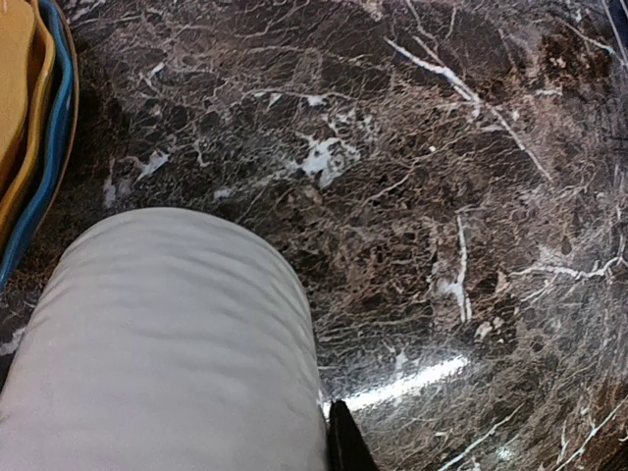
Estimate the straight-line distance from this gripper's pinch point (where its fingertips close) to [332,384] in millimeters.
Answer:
101

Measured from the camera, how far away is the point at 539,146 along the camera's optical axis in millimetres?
214

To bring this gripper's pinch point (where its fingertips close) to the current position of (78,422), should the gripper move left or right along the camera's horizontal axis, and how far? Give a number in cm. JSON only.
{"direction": "left", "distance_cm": 4.0}

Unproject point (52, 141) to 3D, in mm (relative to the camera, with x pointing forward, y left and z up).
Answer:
(108, 105, 39)

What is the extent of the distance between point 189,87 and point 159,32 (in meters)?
0.04

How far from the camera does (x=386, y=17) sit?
187mm

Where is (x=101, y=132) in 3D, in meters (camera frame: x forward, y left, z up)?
(0.158, 0.113, 0.057)

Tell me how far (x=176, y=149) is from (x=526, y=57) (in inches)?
10.94

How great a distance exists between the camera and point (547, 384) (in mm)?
227

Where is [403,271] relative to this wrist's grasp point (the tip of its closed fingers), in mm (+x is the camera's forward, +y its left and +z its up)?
(101, -55, 33)

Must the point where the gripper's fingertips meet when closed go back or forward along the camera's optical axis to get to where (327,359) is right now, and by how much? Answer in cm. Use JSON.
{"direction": "forward", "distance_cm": 9.3}

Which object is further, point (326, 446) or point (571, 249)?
point (571, 249)

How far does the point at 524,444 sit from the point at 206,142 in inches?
14.14

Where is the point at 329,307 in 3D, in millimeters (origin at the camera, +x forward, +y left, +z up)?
(185, -13, -40)

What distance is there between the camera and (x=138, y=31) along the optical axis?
0.16 meters

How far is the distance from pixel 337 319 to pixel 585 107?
1.007 feet

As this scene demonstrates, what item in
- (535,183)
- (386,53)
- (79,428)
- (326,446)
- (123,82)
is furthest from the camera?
(535,183)

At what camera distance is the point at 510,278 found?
211 mm

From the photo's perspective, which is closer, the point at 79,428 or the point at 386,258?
the point at 79,428

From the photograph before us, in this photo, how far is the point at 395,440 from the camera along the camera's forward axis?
0.20 metres

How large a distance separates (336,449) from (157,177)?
153 mm

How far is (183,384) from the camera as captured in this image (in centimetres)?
5.5

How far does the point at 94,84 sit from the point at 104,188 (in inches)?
2.49

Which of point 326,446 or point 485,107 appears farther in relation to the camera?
point 485,107

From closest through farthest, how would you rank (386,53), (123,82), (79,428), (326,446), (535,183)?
(79,428)
(326,446)
(123,82)
(386,53)
(535,183)

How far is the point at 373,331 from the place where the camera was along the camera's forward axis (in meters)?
0.19

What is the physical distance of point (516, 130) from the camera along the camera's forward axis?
209 mm
